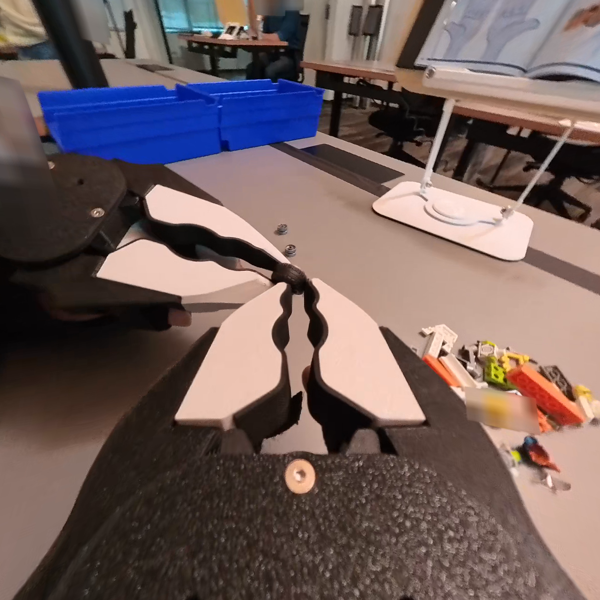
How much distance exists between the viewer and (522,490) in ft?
0.542

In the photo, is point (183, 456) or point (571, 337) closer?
point (183, 456)

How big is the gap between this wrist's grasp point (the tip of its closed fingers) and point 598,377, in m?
0.288

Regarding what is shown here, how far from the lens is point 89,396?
0.198 meters

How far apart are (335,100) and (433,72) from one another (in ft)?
7.715

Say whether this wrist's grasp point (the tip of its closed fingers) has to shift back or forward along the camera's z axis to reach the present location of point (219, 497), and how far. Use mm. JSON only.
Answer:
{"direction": "back", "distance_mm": 97}

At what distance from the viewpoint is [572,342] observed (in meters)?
0.249

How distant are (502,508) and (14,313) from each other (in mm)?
263

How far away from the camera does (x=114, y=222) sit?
139 millimetres

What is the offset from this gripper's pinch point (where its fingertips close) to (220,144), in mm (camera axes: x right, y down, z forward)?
(-182, -348, 433)

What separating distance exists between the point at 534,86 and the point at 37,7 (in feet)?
3.195

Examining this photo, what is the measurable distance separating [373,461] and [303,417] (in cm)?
15.2

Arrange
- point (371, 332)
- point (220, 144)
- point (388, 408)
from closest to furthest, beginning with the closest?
point (388, 408), point (371, 332), point (220, 144)

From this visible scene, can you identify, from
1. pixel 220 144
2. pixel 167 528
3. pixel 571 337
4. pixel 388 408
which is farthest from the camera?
pixel 220 144

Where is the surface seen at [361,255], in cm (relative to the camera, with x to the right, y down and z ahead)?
(8.3, -6.0, 33.7)

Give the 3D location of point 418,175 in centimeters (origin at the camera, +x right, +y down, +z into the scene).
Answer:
(25.2, -26.5, 53.6)

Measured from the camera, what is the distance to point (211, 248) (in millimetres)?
154

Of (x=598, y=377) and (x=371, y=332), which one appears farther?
(x=598, y=377)

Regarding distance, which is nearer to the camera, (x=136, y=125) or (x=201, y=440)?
(x=201, y=440)

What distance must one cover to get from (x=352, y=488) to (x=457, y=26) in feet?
1.604

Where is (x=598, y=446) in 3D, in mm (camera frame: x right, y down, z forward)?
(220, 108, 185)

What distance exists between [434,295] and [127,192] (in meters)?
0.298

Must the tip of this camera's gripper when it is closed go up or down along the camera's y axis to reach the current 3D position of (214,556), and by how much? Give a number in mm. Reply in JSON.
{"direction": "down", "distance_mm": 49}

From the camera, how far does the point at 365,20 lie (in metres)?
3.903

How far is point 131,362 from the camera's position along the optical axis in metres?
0.219

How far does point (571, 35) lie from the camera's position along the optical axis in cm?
24.3

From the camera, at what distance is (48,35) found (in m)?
0.591
